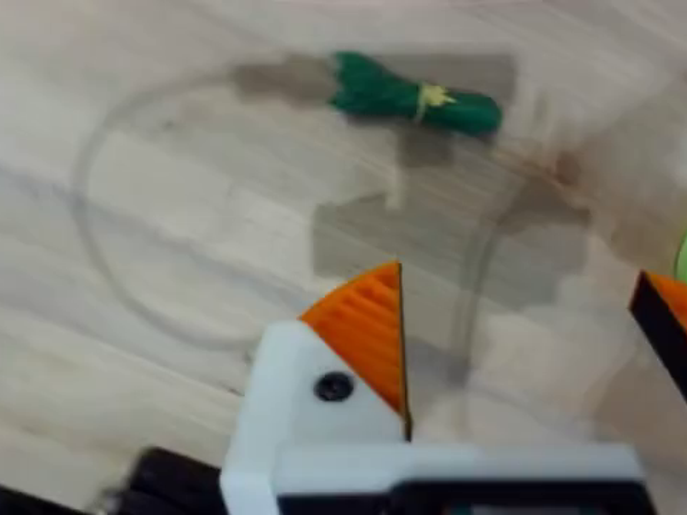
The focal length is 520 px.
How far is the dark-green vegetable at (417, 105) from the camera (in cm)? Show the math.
True span ≈ 9.9 cm
Edge pixels: (335, 78), (495, 131)
Apparent span = √((495 - 335)² + (131 - 78)²) = 169 px
Distance = focal length × true span / apparent span = 520 × 9.9 / 169 = 30.5 cm
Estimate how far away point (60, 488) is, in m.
0.37
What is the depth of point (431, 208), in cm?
34.5
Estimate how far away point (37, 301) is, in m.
0.34
